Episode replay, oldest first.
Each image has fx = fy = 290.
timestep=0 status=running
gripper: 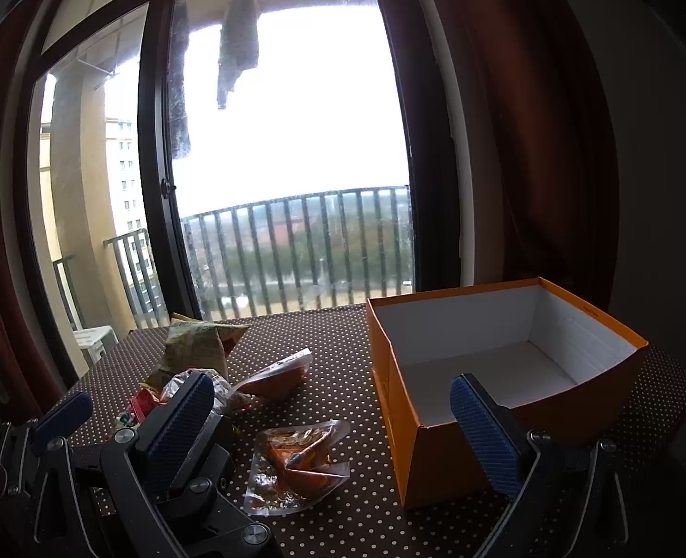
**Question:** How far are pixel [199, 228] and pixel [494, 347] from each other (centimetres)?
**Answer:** about 79.4 cm

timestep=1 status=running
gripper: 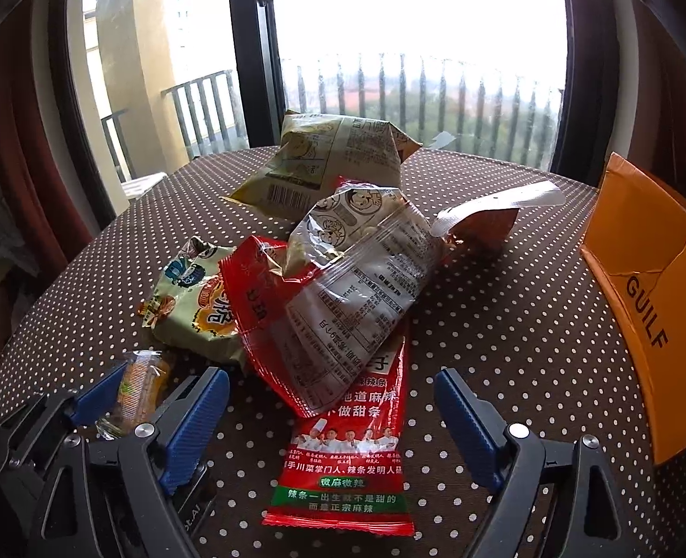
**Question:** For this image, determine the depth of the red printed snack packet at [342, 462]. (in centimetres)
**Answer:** about 10.2 cm

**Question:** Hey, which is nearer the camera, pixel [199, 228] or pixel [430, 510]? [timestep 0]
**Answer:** pixel [430, 510]

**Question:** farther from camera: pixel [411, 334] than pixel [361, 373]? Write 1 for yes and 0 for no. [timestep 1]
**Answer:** 1

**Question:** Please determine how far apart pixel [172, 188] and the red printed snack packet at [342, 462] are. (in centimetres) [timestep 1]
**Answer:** about 42.6 cm

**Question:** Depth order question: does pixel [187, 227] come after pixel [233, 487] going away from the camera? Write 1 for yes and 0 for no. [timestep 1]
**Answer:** 1

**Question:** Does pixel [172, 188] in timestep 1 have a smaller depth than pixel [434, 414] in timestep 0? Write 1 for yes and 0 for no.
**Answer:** 0

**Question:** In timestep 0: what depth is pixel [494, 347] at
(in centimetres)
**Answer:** about 40.5 cm

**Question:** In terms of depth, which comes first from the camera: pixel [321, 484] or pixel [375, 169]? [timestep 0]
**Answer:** pixel [321, 484]

